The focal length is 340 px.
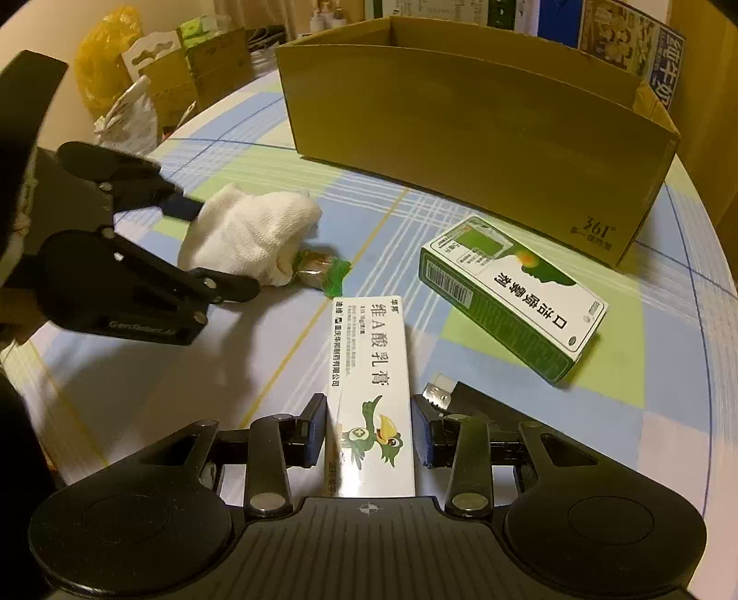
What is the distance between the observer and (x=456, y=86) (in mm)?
196

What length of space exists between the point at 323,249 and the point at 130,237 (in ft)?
0.711

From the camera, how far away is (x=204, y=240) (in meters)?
0.195

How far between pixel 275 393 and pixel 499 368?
130 mm

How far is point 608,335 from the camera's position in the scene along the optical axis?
0.196 m

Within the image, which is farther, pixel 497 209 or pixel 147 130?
pixel 147 130

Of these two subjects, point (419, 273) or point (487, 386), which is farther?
point (419, 273)

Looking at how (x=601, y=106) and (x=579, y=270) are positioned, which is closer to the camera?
(x=601, y=106)

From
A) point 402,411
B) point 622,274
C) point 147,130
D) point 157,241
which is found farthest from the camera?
point 147,130

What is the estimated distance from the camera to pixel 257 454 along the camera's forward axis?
73mm

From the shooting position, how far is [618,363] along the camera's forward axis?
0.184 meters

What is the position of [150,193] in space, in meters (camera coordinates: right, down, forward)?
(-0.129, -0.074, 0.165)

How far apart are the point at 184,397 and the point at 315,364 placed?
0.086m

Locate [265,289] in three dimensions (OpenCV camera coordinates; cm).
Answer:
(-7.2, -2.0, 23.3)

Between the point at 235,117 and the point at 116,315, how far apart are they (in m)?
0.456

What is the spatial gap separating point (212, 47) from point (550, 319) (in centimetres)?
137.0

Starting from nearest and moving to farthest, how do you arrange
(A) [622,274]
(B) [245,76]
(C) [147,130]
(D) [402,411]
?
(D) [402,411]
(A) [622,274]
(C) [147,130]
(B) [245,76]

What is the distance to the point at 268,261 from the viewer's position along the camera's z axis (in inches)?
7.78

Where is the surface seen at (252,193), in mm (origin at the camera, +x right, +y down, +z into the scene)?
(-113, -123, 309)

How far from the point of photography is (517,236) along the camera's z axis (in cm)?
25.6

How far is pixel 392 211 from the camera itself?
27.8 cm

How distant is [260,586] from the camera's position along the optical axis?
0.037 meters

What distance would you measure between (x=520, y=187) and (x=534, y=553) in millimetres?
252
